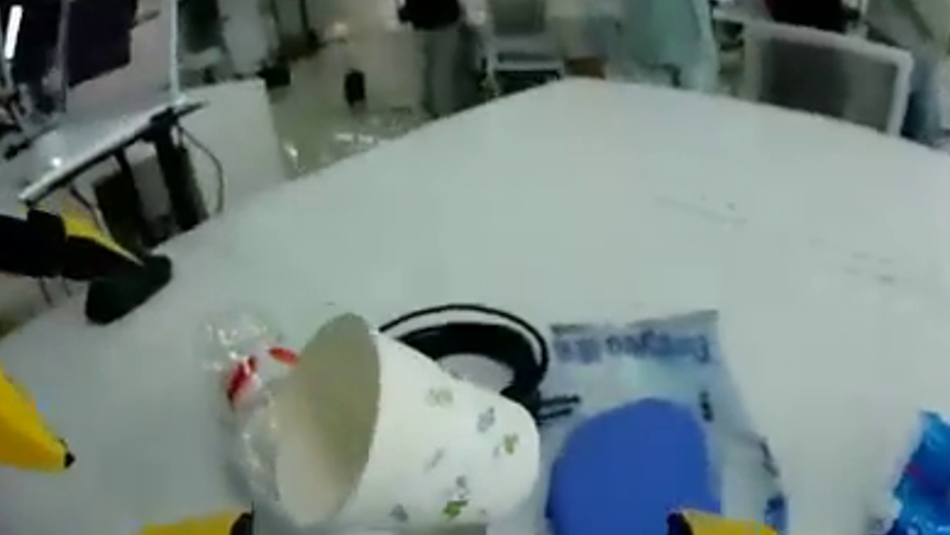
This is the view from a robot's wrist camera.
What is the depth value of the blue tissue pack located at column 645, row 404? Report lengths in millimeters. I'd estimate 243 millimeters.
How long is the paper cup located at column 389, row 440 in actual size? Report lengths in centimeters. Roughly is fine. around 9 centimeters
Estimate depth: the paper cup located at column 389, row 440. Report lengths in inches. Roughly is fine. Estimated at 5 inches.
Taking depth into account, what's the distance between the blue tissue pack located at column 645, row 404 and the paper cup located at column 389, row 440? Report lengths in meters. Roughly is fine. Just about 0.15 meters.
